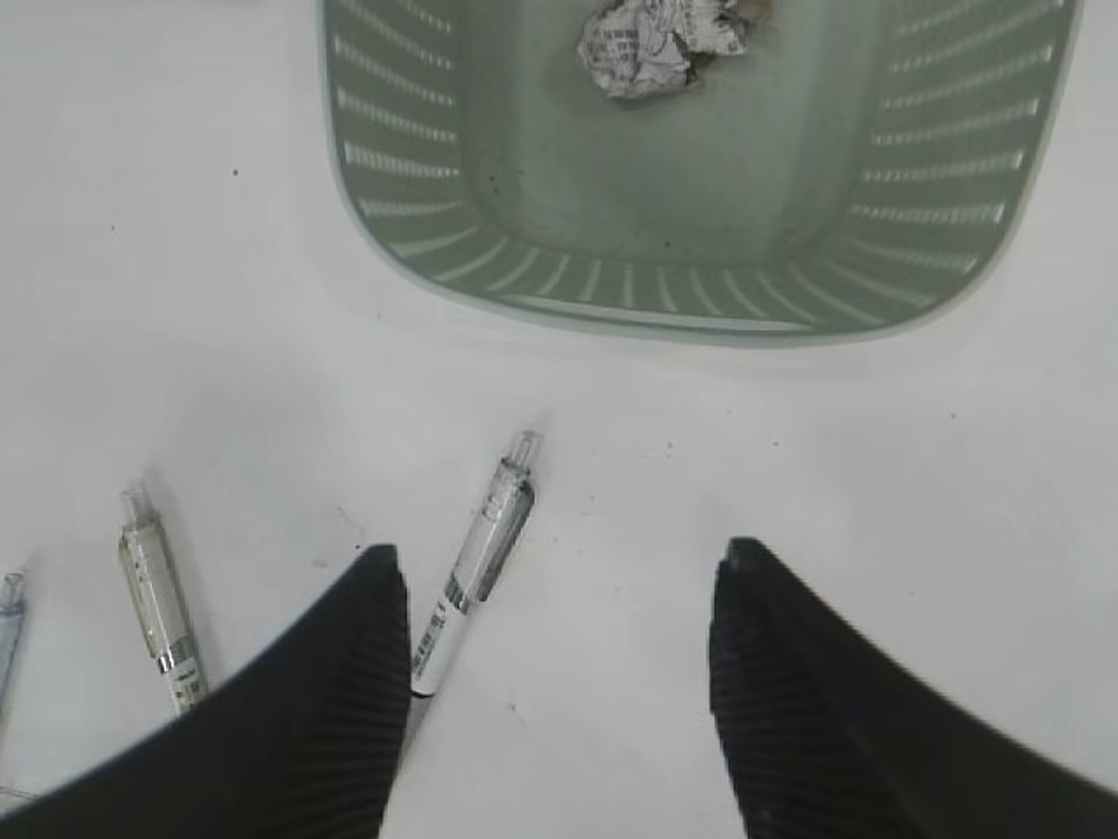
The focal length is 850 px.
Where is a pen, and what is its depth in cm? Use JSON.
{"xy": [510, 497], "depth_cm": 27.8}
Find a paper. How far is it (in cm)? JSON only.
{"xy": [641, 44], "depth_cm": 24.4}
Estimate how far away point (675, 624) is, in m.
0.290
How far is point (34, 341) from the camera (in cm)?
28.9
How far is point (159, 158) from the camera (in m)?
0.278
